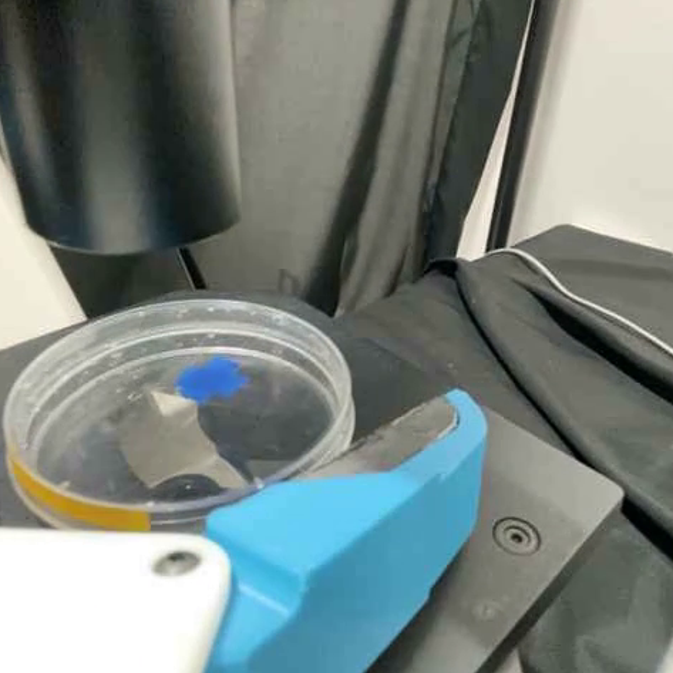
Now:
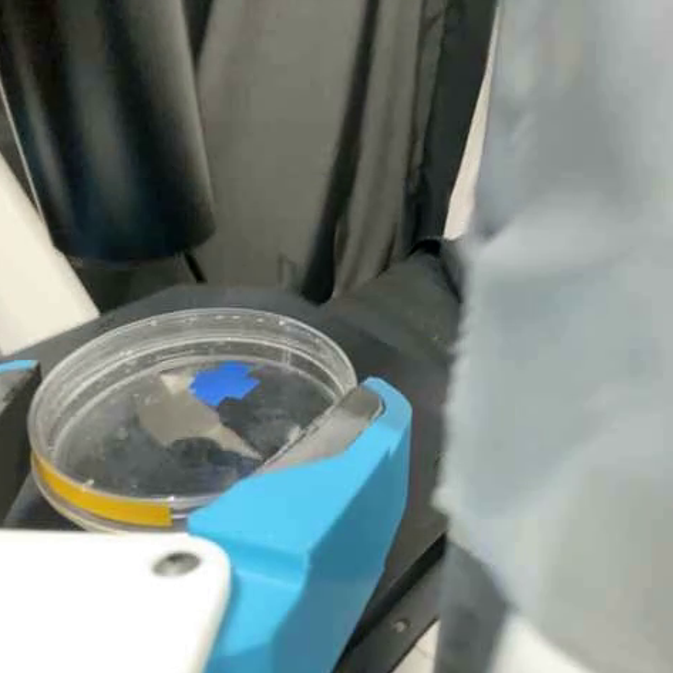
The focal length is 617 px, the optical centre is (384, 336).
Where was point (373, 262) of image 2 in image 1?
[381, 283]
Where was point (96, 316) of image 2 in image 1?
[82, 320]
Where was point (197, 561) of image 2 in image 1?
on the gripper
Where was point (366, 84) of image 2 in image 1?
[386, 97]
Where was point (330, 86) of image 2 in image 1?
[350, 96]
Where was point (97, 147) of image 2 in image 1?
[96, 89]
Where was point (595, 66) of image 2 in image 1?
out of view
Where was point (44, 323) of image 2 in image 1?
[20, 329]
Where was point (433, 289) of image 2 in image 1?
[448, 313]
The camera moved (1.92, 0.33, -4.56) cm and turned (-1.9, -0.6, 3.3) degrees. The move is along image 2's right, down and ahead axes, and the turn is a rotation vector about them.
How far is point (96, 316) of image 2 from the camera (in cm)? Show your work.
In image 1: (82, 320)
Lens distortion: small
Without the rotation = (82, 320) rotated by (1.9, 0.6, -3.3) degrees = (89, 317)
Disparity in x = 89 - 96 = -7 px, too small to triangulate
Depth ≈ 30.0 cm
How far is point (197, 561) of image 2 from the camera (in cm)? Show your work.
In image 1: it moves with the camera, so can't triangulate
Depth ≈ 6.9 cm
